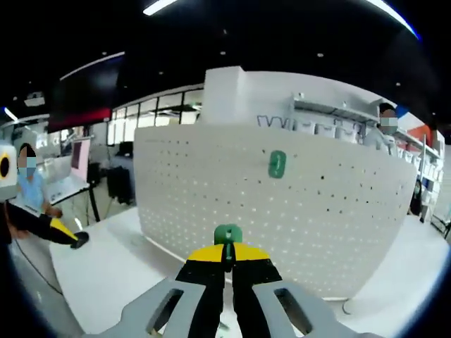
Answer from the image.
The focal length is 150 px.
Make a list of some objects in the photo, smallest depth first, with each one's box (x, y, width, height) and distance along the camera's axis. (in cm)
white pegboard: [134, 125, 282, 173], 20.6 cm
white shelf: [294, 99, 84, 24], 164.6 cm
black chair: [107, 167, 25, 38], 209.6 cm

